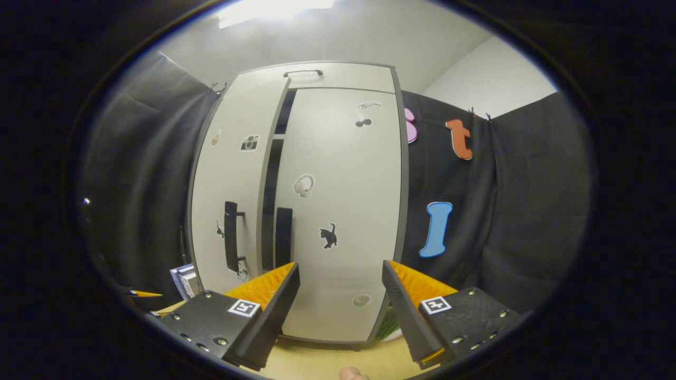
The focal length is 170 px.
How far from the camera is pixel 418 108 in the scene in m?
0.715

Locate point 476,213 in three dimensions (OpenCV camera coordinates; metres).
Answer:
(0.732, 0.116, 0.678)

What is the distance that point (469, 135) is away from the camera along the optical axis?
2.319ft

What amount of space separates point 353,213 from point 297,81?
0.426m

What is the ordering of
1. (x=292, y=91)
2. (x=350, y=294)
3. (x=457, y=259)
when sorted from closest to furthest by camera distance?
(x=350, y=294)
(x=292, y=91)
(x=457, y=259)

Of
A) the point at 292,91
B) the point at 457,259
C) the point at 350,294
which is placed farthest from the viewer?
the point at 457,259

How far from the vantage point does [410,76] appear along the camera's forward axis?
56.77 inches

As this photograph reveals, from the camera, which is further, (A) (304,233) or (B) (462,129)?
(B) (462,129)

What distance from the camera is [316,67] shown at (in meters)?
0.373

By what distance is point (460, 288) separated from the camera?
65.9cm

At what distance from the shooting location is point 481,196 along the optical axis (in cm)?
68.3

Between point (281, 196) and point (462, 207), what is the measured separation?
83.8cm

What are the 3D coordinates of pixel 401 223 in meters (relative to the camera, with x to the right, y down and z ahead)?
(0.126, 0.067, 0.320)

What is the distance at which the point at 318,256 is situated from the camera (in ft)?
1.018

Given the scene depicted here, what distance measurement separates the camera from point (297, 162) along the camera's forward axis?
12.77 inches

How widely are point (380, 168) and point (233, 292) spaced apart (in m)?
0.319

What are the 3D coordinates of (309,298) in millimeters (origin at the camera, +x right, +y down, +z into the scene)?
(-64, 261, 304)

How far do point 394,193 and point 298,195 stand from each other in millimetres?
189

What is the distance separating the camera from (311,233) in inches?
12.32

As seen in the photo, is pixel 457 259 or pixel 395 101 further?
pixel 457 259

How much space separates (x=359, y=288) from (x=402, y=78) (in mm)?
2315

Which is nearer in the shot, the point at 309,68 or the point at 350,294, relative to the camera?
the point at 350,294

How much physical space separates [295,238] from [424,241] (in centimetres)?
62.0
